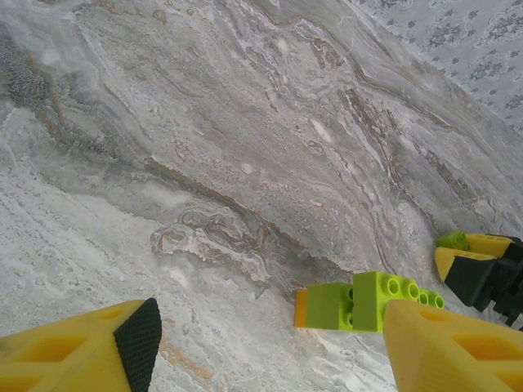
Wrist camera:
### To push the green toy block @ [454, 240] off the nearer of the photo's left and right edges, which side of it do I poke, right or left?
Left

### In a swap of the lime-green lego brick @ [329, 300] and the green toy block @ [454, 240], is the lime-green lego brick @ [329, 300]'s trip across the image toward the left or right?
Right

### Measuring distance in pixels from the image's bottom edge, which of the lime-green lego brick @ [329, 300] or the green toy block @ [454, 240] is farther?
The green toy block

